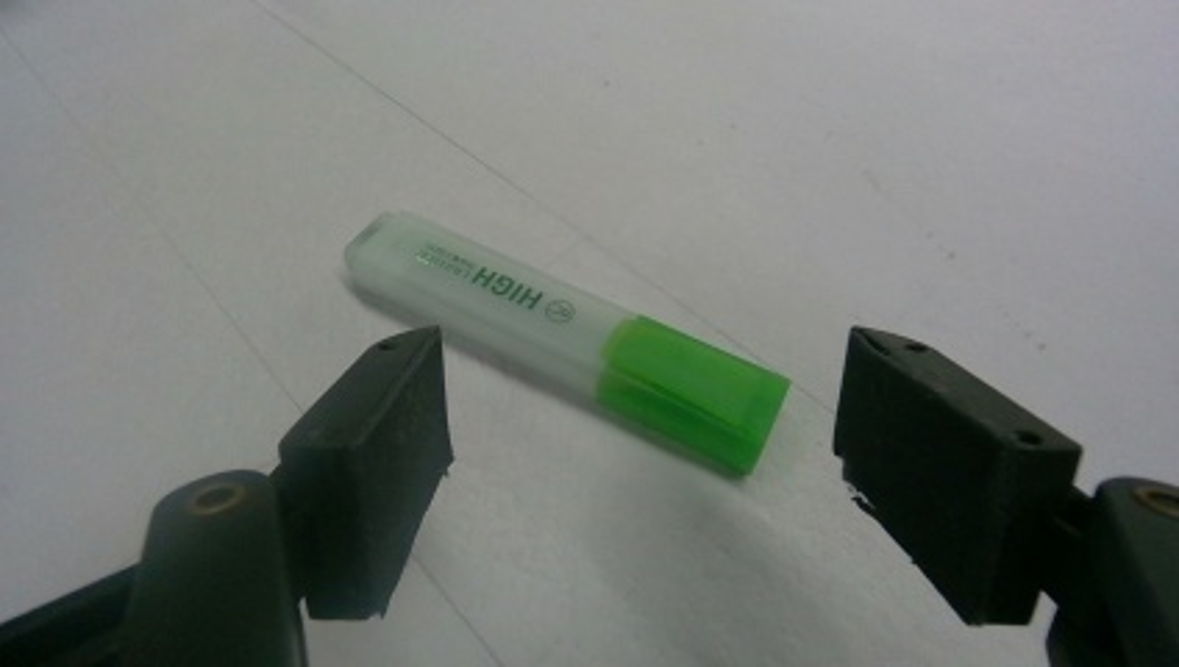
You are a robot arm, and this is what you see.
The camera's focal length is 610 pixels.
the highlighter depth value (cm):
14.6
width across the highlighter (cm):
2.5
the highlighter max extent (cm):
11.8
